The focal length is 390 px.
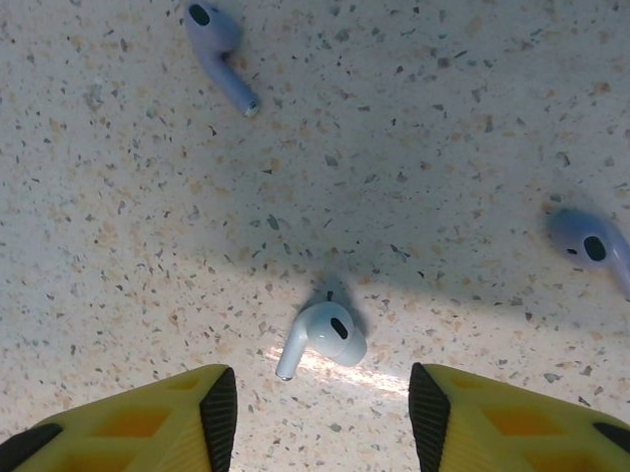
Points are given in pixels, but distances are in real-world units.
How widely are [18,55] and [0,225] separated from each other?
0.201ft

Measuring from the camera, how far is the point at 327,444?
137 millimetres

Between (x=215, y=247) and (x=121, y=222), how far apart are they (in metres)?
0.036

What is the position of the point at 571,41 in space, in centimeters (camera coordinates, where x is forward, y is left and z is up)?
(10.0, -6.6, 5.0)

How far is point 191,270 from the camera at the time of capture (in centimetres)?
13.4

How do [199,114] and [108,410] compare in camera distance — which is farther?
[199,114]

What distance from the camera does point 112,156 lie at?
131 mm

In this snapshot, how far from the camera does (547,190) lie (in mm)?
108

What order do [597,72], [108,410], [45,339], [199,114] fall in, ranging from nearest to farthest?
[108,410] → [597,72] → [199,114] → [45,339]

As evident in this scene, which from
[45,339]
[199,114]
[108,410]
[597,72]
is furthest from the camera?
[45,339]

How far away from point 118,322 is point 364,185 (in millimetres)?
102

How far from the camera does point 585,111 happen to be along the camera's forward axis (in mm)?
102

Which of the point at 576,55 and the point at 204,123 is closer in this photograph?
the point at 576,55

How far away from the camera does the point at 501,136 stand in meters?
0.107

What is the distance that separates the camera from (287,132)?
0.119 m

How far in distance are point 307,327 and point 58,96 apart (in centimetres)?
11.3

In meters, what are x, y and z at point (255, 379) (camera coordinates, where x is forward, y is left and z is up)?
(0.137, 0.021, -0.050)

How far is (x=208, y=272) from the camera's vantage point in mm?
133

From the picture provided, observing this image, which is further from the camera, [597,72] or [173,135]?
[173,135]

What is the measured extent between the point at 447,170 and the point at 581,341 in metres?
0.064

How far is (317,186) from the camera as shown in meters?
0.120

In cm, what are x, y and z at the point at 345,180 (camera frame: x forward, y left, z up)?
(11.8, -0.9, 1.7)

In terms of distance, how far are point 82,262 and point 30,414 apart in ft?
0.247
